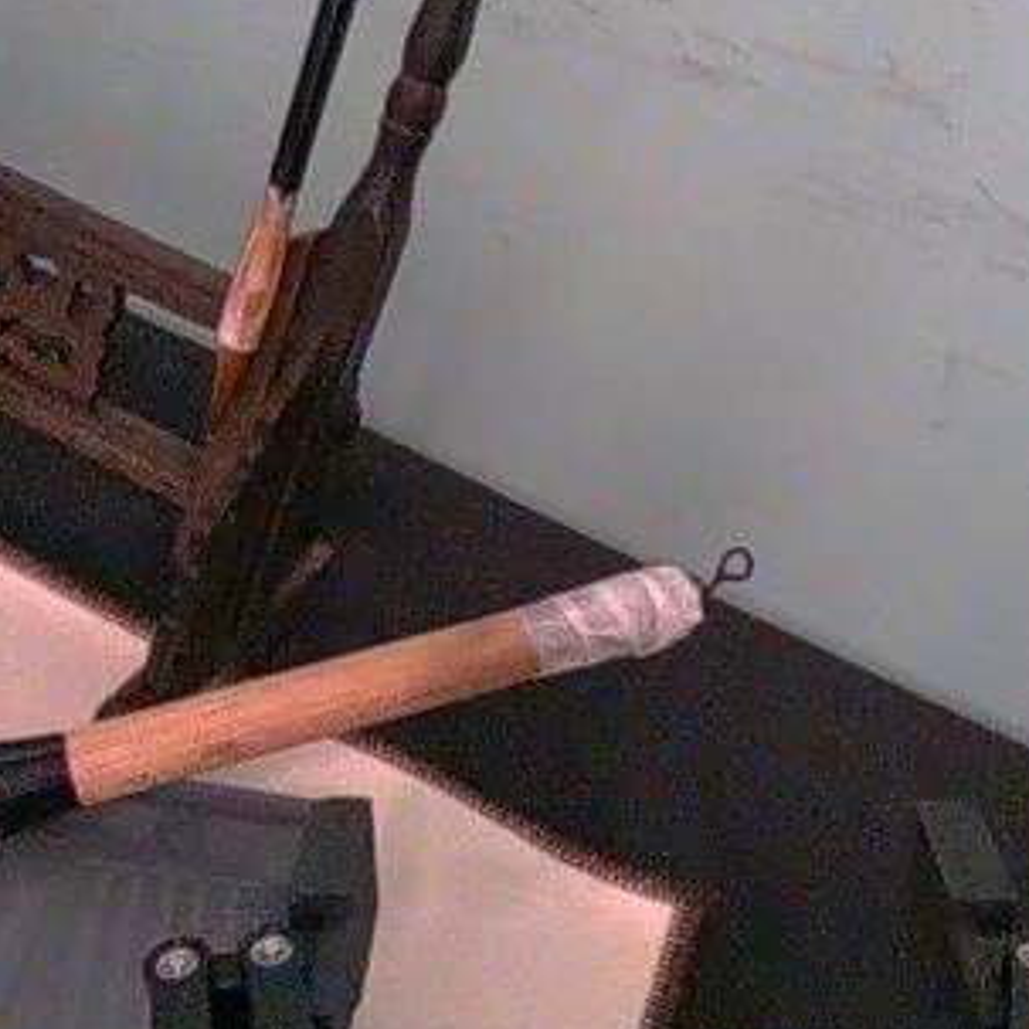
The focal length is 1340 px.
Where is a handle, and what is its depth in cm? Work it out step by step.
Pixel: (633, 612)
Endpoints: (68, 768), (697, 597)
Apparent size = √((697 − 68)² + (768 − 597)²) = 652 px
Physical size ≈ 11.3 cm
Distance = focal length × physical size ÷ apparent size = 1340 × 11.3 ÷ 652 = 23.2 cm
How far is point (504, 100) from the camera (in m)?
0.439
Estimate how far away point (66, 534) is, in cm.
36.9
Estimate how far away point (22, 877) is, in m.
0.226
